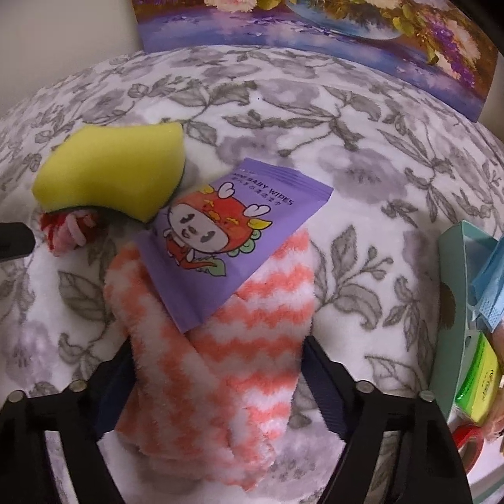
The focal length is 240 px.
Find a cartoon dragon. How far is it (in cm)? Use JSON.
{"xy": [234, 240], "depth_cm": 9.9}
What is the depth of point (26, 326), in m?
0.137
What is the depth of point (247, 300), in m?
0.112
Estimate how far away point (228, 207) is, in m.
0.109
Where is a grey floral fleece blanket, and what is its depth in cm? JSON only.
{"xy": [350, 163], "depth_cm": 14.2}
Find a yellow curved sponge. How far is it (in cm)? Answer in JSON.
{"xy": [114, 171], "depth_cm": 11.9}
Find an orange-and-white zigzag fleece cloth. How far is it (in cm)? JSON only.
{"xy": [214, 349], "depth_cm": 9.9}
